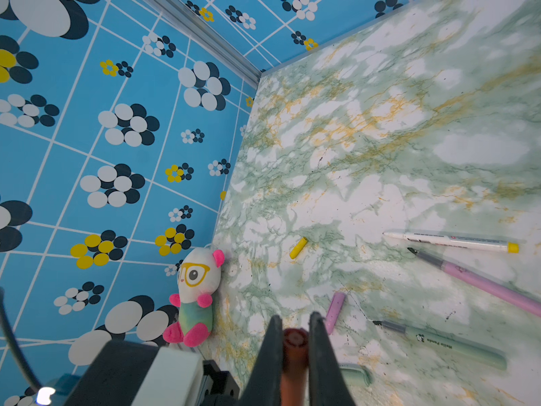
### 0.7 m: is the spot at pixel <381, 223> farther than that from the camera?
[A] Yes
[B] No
B

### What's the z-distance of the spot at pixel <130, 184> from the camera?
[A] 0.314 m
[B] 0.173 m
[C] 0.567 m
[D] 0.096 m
C

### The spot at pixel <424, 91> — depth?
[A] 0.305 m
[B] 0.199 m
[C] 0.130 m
A

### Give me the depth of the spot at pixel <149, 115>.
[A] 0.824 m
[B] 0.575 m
B

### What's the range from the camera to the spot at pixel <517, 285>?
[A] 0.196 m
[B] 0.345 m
A

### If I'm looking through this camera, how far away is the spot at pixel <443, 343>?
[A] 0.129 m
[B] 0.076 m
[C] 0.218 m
C

